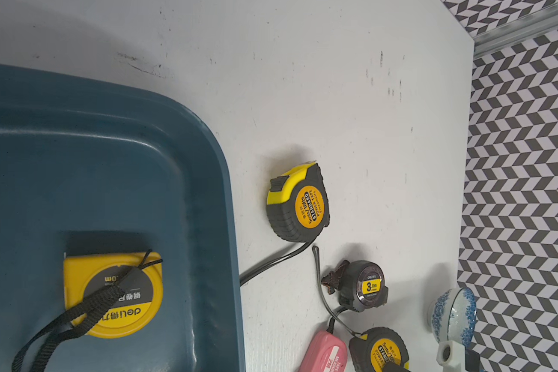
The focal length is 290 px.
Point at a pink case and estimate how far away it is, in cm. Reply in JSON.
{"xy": [324, 359], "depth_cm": 34.7}
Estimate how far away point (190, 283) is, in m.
0.25
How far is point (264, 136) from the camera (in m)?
0.31
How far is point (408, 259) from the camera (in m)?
0.53
